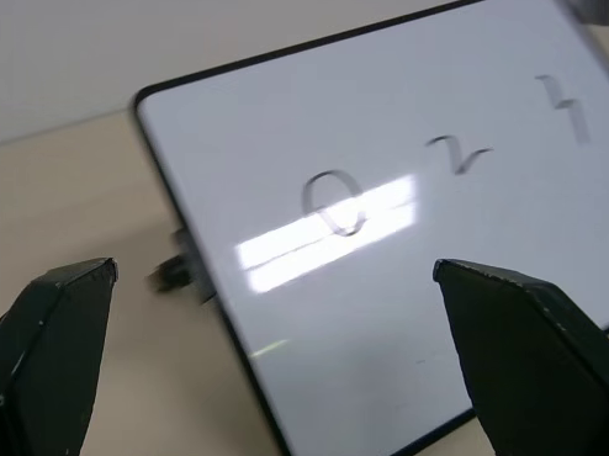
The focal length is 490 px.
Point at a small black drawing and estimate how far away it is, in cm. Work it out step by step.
Position in the image: (571, 105)
Edge pixels: (546, 75), (588, 136)
Size in the image = √((588 − 546)² + (136 − 75)²) = 74 px
Physical size ≈ 4.1 cm
Depth = focal length × physical size ÷ size in the image = 490 × 4.1 ÷ 74 = 27.1 cm
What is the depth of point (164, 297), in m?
0.303
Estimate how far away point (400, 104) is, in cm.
24.3
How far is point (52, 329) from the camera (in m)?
0.070
